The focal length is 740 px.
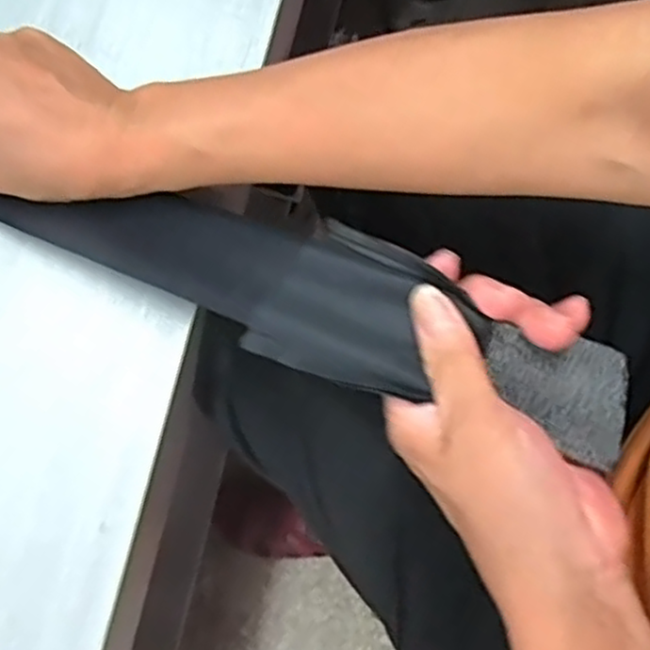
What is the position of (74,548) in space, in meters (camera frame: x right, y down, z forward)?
(-0.116, 0.102, 0.349)

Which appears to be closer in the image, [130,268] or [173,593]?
[130,268]

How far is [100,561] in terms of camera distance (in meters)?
0.351

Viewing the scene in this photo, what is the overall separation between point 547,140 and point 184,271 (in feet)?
0.548

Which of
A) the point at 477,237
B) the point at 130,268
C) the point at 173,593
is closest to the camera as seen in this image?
the point at 130,268

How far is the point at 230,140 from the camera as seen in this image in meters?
0.316

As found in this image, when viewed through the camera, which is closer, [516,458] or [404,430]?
[516,458]

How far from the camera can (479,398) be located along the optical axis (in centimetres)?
29.1

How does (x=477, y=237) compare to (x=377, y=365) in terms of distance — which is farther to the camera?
(x=477, y=237)

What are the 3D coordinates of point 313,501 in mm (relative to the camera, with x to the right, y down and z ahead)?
(-7, 98, 423)

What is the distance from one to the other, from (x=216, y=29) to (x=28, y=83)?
0.121m

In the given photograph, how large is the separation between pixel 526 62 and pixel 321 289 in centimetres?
12.5

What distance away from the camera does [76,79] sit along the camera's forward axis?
0.337m

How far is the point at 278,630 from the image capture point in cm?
109.7

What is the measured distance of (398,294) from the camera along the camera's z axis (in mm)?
321

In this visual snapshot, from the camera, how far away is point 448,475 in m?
0.291

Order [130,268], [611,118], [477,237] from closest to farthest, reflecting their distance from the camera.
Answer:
[611,118] < [130,268] < [477,237]

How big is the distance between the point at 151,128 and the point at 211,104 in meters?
0.030

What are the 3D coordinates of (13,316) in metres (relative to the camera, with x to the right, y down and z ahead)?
(-0.155, -0.005, 0.365)

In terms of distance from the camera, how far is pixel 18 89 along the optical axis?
1.037 ft

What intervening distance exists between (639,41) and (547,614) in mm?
206

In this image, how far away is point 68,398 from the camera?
0.360 m
